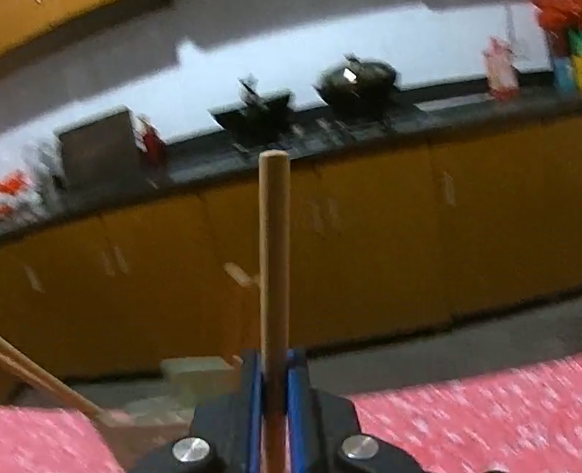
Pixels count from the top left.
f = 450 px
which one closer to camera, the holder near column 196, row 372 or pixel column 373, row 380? the holder near column 196, row 372
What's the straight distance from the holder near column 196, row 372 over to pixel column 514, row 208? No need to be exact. 1.4 m
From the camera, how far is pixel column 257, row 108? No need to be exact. 1.5 m
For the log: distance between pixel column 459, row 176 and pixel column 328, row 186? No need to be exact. 0.4 m
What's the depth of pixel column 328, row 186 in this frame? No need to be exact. 1.4 m
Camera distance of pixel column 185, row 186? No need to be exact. 1.4 m
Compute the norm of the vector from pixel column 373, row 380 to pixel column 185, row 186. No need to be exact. 0.9 m
